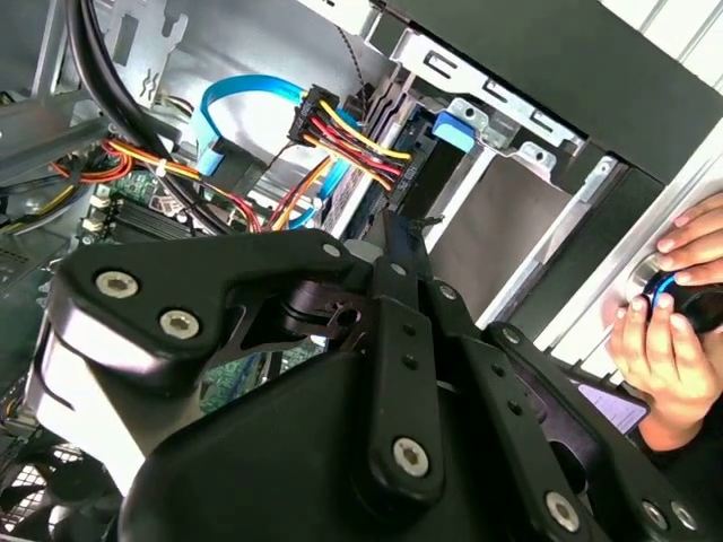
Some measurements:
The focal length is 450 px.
[request] Please report the distance between the lens and the surface at (x=600, y=488).
[reply] approximately 0.087 metres
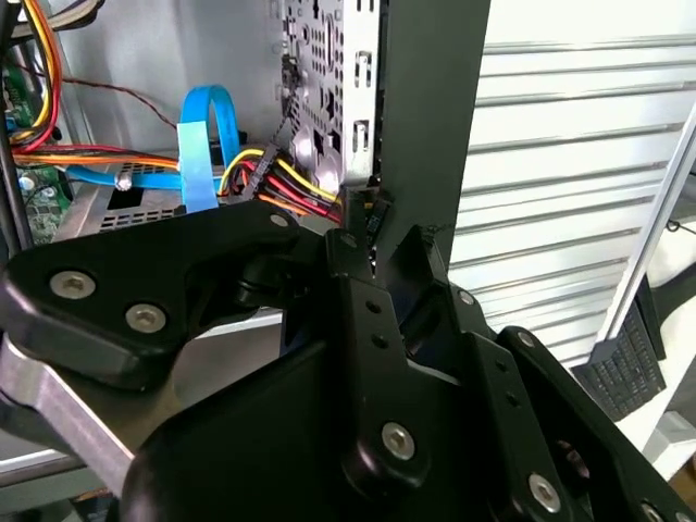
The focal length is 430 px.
[request] Please report the distance between the lens and the surface at (x=402, y=258).
[reply] approximately 0.150 metres
